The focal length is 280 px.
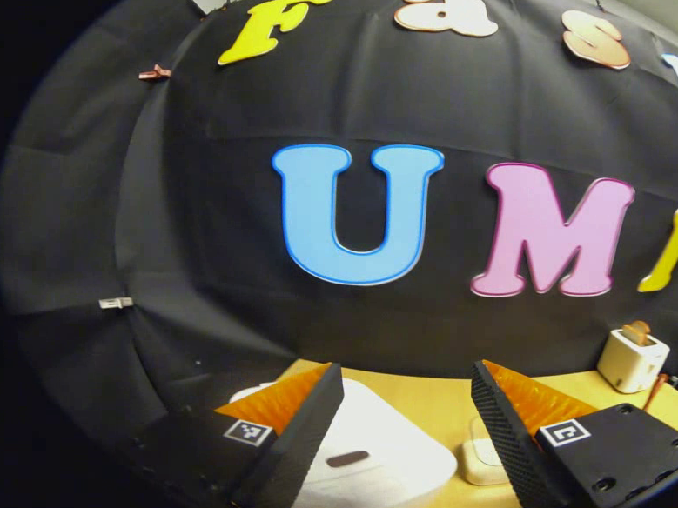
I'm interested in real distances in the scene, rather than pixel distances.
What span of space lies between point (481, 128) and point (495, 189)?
5.38 inches

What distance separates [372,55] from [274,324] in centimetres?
74.2

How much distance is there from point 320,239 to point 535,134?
0.49 meters

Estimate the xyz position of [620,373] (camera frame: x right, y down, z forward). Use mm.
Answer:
(702, 391, 376)

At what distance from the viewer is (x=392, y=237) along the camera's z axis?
1.729ft

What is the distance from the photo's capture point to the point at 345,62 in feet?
1.49

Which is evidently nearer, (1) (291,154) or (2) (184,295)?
(1) (291,154)

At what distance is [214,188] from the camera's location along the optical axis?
2.010 feet

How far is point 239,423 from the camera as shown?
7.7 cm

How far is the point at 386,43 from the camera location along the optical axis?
41.9cm

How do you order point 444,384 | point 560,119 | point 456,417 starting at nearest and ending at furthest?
point 560,119 < point 456,417 < point 444,384

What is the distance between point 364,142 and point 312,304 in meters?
0.41

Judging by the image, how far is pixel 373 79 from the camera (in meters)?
0.45

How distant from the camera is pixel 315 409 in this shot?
0.11 metres

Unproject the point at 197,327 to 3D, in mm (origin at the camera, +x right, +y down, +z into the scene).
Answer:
(-421, 235, 706)

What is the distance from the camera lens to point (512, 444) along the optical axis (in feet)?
0.20
